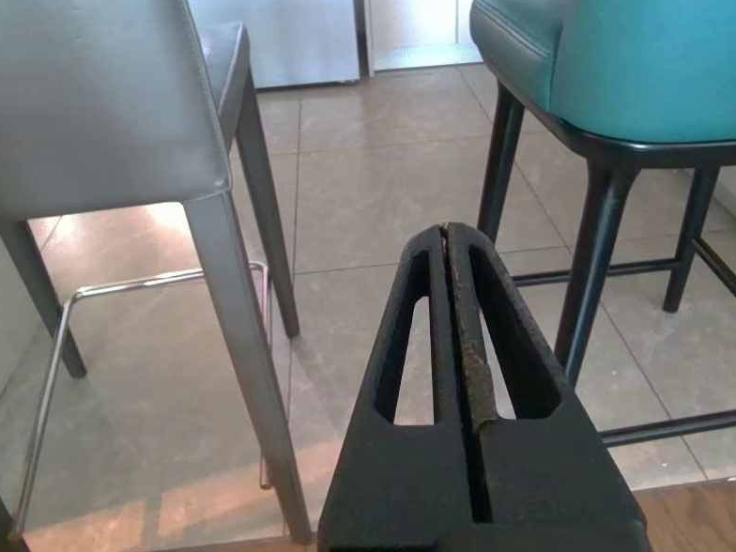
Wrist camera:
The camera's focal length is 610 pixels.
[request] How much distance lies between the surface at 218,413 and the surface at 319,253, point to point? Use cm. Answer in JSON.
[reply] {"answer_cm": 47.0}
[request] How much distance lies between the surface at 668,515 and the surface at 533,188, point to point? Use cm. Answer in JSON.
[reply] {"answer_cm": 90.7}
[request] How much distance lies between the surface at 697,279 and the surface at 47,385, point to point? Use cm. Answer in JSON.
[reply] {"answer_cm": 117.7}
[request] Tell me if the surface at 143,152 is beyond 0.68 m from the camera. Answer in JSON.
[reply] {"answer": false}
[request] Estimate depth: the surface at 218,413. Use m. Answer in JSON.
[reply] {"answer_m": 1.017}
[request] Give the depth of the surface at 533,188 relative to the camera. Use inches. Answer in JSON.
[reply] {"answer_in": 60.2}
